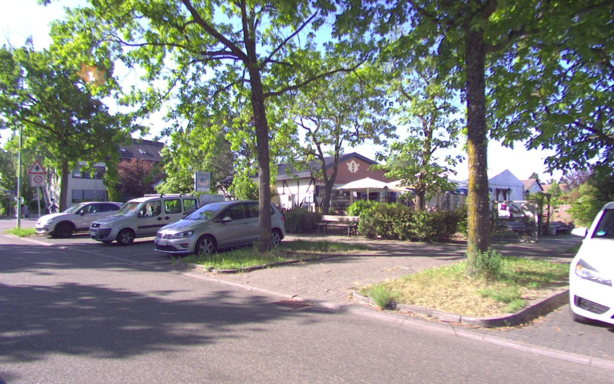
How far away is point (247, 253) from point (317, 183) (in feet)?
48.6

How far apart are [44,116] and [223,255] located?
52.9 feet

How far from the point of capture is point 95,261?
10539 millimetres

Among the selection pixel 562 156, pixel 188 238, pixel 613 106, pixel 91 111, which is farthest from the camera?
pixel 91 111

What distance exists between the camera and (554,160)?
15.0 meters

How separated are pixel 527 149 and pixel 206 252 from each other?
13.6m

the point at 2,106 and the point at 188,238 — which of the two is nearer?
the point at 188,238

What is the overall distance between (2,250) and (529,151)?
20137 millimetres

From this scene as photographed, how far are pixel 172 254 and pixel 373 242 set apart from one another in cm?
691

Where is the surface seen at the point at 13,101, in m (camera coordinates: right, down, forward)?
(-15.63, -4.65, 20.33)

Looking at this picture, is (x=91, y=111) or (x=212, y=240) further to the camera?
(x=91, y=111)

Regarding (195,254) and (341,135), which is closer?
(195,254)

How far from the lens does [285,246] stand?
40.9 ft

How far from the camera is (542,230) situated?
781 inches

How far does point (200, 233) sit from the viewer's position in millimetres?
10411

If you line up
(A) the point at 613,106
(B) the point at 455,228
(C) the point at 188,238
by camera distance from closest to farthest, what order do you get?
(C) the point at 188,238
(A) the point at 613,106
(B) the point at 455,228

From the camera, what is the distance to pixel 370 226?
1449 cm

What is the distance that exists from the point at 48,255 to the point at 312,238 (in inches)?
354

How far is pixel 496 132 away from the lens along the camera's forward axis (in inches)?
580

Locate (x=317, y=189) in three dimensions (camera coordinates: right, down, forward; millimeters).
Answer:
(665, -141, 24801)

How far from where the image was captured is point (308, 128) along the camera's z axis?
17.9 meters

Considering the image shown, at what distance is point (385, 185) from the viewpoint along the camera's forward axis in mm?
24127

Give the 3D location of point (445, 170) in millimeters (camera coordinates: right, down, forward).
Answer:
(4955, -730, 13827)
